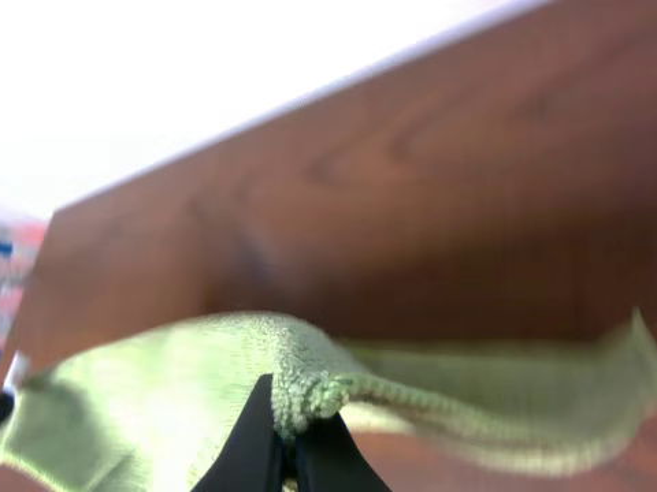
Question: Find the real distance, not the image one, between the point at (545,141) and the point at (631,34). Answer in centimeters. Leave out the unit.
Answer: 8.7

Question: Say the depth of the point at (631,172). Answer in centimeters. Leave out the unit.
Answer: 28.5

Question: How far is the point at (587,443) from the point at (477,104) in centimeters? Leave out the unit.
Answer: 25.0

Question: What is the distance between the camera and the point at (477,104) in centimeters? Leave out the unit.
Answer: 36.9

Question: Compute the depth of the point at (631,34) in camera coordinates. Answer in centimeters. Leave out the unit.
Answer: 31.8

Question: Now determine: the point at (519,37) or the point at (587,443), which is farther from the camera?
Answer: point at (519,37)

Question: Looking at this photo, what's the depth of the point at (49,349) in centimeters? Leave out the unit.
Answer: 66.1

